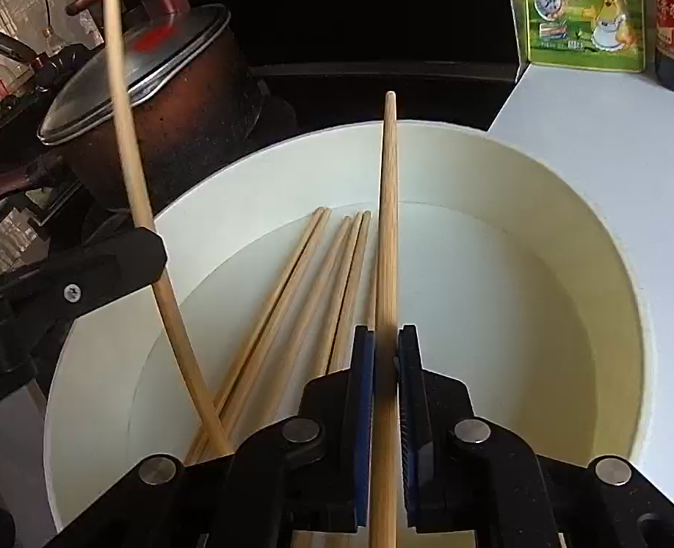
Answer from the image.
| est. distance the white basin near <600, 238> to the spot at pixel <150, 162> | 29.0 cm |
| the spot at pixel <341, 416>–the spot at pixel <528, 302> distance | 15.9 cm |
| estimated depth of the white basin near <600, 238> | 16.2 cm |
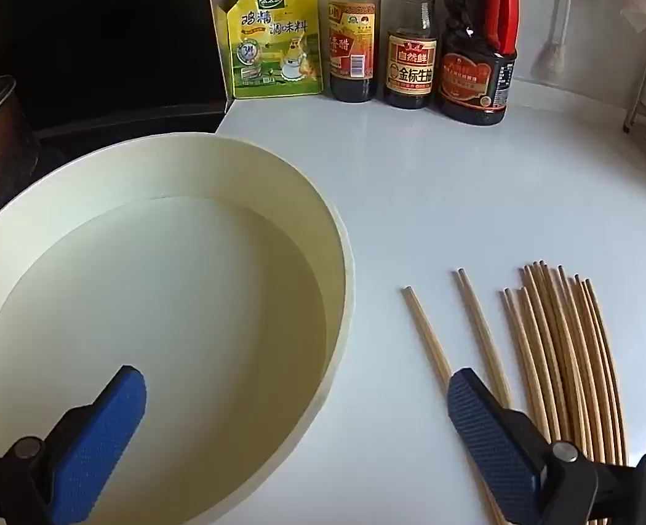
| est. distance the round cream tub near <335, 234> to the chopsticks near <563, 363> | 18.6 cm |
| the spot at pixel <247, 32>–the spot at pixel <528, 313> distance | 46.6 cm |
| estimated depth of the round cream tub near <335, 234> | 19.2 cm |
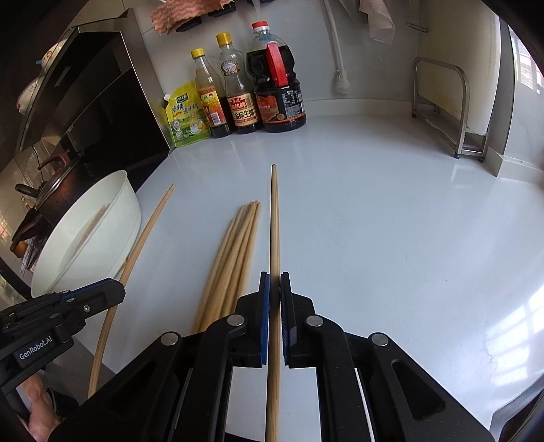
| est. distance the spot at pixel <415, 160> to the spot at pixel <207, 289> | 34.1 cm |
| the spot at pixel <191, 243>–the spot at pixel <169, 231> distance | 5.5 cm |
| estimated depth of the spot at pixel <196, 327> | 16.7 cm |
